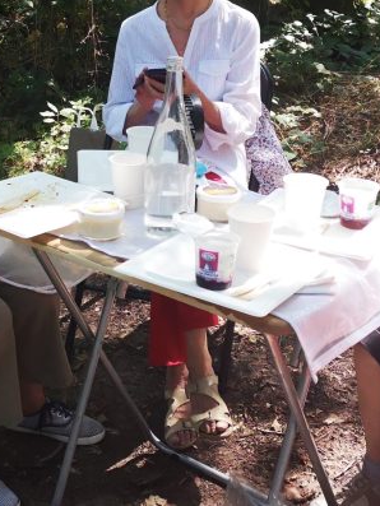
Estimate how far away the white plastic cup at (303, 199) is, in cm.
194.4
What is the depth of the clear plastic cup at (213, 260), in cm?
159.3
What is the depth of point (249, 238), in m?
1.696
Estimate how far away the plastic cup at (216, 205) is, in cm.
197.6
